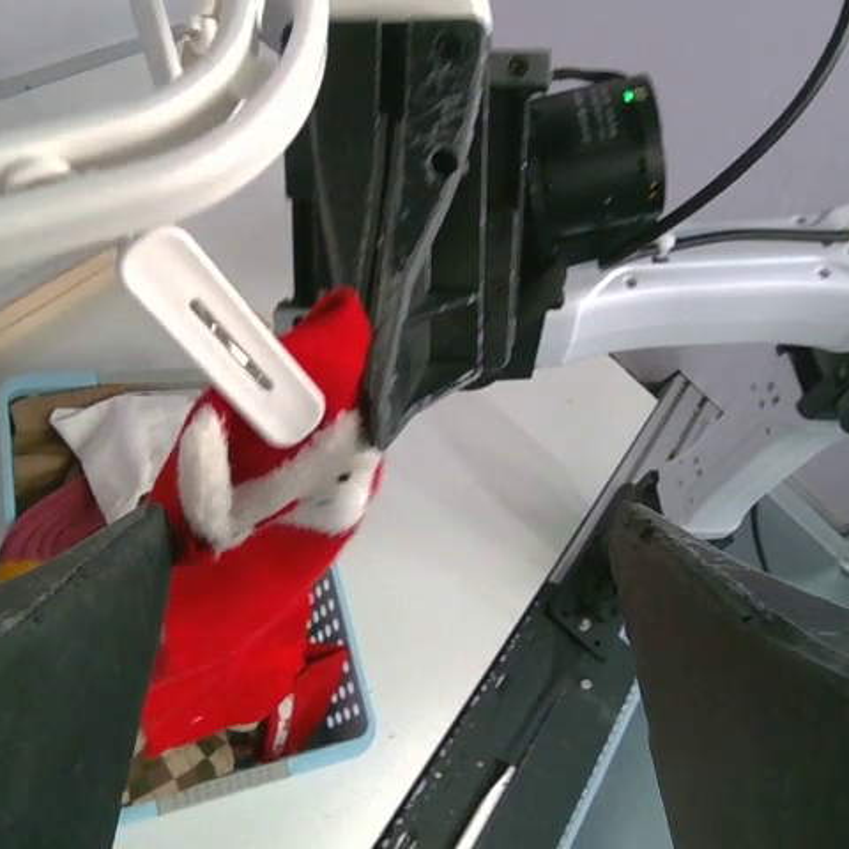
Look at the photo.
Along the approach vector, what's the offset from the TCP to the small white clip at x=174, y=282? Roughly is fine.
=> About 2 centimeters, forward only.
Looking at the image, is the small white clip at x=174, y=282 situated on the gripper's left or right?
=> My answer: left.
